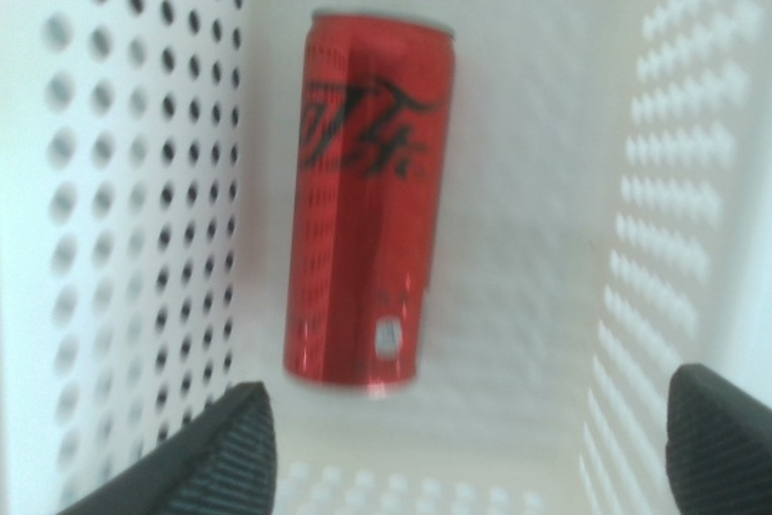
Q: In the wrist image, what vertical offset does the red can at <359, 202> have from the end effector's pointing axis?
A: Up by 0.01 m
Q: Quick check: fingertips to the red can at <359, 202>, along the approach axis, how far?
a. 0.05 m
b. 0.11 m
A: b
Q: You're trying to reach the red can at <359, 202>. Move left or right?
a. left
b. right
A: a
